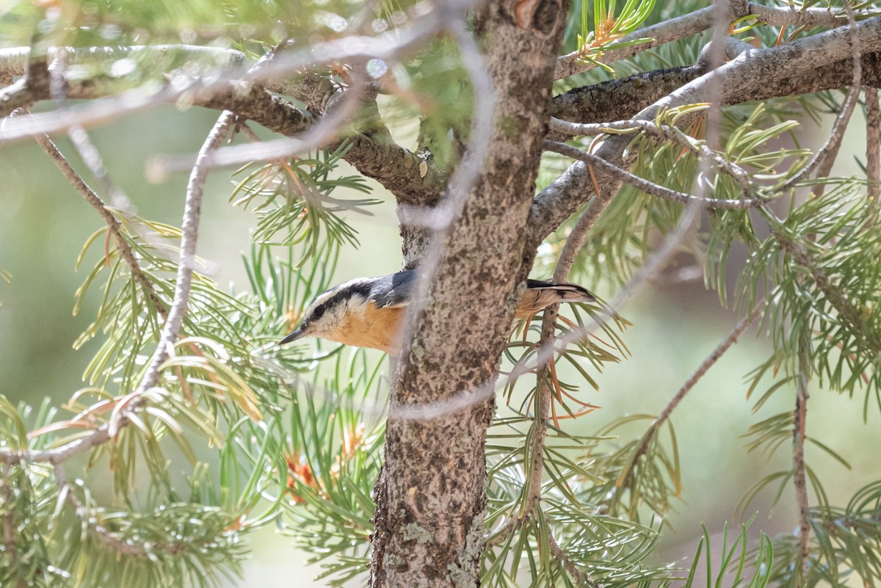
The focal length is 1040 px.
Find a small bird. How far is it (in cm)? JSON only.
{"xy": [389, 304], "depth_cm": 33.8}
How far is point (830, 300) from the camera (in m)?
0.277
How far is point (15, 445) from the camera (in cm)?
24.9
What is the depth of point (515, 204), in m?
0.223
